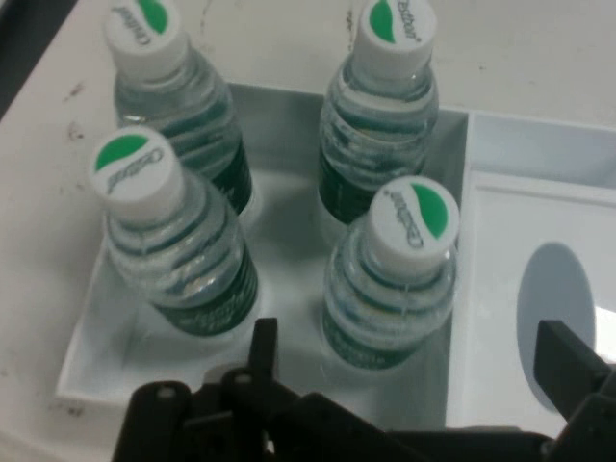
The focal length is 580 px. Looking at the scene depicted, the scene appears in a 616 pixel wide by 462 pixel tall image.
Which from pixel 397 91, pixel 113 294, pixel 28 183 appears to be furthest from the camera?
pixel 28 183

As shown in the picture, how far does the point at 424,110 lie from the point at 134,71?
0.13 m

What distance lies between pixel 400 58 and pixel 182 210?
107 mm

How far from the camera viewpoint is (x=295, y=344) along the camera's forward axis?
374mm

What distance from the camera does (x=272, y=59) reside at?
1.505 feet

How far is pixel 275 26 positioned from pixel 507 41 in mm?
183

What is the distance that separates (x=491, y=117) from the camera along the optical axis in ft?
1.14

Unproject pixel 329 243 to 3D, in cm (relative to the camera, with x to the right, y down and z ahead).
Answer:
(1.4, 0.9, 39.8)

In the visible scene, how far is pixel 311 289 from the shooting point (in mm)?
387

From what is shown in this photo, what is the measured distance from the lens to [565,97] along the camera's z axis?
439 millimetres

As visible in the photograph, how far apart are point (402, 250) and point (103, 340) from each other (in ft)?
0.68

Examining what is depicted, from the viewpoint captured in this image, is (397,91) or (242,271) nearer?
(397,91)

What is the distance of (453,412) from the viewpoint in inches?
11.15

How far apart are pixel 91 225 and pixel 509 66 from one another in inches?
13.07

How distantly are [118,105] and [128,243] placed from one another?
0.07 m

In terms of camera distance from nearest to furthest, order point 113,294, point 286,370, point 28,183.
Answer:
point 113,294
point 286,370
point 28,183

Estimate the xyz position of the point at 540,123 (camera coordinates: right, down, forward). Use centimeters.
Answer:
(13.6, -6.3, 34.5)

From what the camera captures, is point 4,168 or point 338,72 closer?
point 338,72

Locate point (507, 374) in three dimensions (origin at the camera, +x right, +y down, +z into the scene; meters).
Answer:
(0.100, 0.073, 0.294)

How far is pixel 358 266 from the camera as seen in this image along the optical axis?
0.771 ft

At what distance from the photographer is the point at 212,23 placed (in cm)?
47.4

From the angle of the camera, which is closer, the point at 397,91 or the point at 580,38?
the point at 397,91

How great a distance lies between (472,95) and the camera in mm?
442
